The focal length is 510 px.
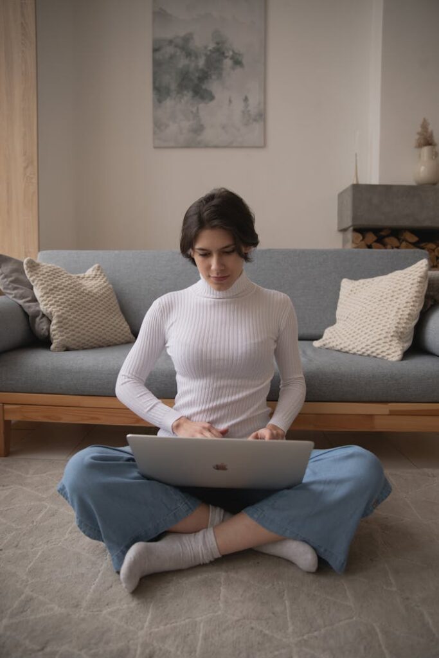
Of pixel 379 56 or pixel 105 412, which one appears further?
pixel 379 56

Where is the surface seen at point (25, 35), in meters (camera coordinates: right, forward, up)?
(-1.31, 3.47, 1.98)

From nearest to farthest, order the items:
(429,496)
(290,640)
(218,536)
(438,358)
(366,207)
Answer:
1. (290,640)
2. (218,536)
3. (429,496)
4. (438,358)
5. (366,207)

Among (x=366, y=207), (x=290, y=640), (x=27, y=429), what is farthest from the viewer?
(x=366, y=207)

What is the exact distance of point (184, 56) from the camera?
421 cm

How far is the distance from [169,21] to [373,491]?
13.9ft

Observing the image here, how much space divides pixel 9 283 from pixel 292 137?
290 centimetres

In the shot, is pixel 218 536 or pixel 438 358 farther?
pixel 438 358

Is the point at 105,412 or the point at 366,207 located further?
the point at 366,207

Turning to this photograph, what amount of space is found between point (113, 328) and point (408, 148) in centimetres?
303

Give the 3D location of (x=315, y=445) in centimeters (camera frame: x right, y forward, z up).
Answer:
(41, 221, -50)

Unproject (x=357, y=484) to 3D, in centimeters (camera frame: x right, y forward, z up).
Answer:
(33, 121, -37)

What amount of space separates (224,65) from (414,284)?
2.98 meters

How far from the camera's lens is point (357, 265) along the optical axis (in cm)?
259

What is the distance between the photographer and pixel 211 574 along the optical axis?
123 cm

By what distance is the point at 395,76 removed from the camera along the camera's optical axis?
4047 mm

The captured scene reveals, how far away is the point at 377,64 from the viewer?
409cm

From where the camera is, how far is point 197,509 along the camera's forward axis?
127 centimetres

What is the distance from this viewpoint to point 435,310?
216cm

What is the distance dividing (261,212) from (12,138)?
2005 millimetres

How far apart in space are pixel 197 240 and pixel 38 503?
996 mm

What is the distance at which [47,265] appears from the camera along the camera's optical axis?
2.37 metres

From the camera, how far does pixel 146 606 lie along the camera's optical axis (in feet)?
3.63
